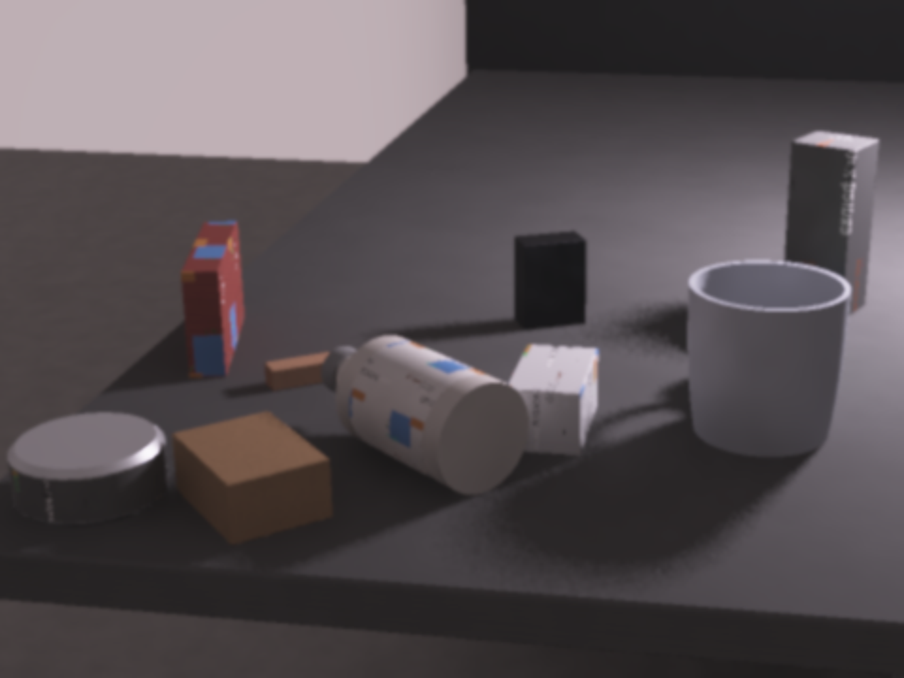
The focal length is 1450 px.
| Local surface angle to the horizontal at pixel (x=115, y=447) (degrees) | 0 degrees |
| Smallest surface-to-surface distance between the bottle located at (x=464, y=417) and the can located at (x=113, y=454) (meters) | 0.102 m |
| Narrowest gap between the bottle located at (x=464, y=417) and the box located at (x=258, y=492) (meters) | 0.041 m |
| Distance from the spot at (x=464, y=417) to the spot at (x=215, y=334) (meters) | 0.259 m |
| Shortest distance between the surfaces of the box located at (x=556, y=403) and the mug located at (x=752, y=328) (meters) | 0.060 m |
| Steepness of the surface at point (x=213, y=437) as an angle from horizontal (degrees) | 0 degrees |
